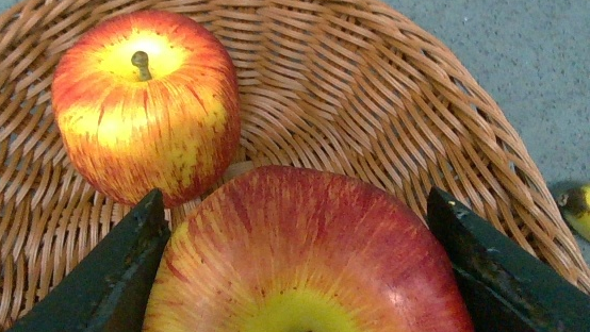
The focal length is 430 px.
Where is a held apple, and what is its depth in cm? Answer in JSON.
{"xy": [308, 270], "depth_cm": 7.5}
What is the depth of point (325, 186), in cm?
8.3
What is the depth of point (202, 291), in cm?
7.5
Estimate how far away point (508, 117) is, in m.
0.250
